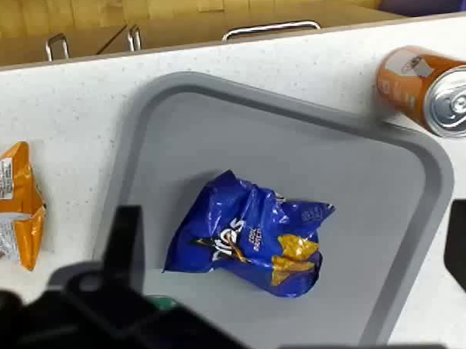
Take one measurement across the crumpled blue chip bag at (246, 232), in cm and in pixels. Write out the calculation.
Real span ≈ 11.9 cm
Edges: (184, 218), (319, 249)
Span in pixels = √((319 − 184)² + (249 − 218)²) = 139 px
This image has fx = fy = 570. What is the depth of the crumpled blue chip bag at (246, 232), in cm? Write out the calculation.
Depth = focal length × real span ÷ span in pixels = 570 × 11.9 ÷ 139 = 48.8 cm
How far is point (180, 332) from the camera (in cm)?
9.3
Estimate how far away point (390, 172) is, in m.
0.524
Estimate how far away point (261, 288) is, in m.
0.534
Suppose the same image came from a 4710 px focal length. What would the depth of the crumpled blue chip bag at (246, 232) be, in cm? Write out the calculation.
Depth = focal length × real span ÷ span in pixels = 4710 × 11.9 ÷ 139 = 403.2 cm
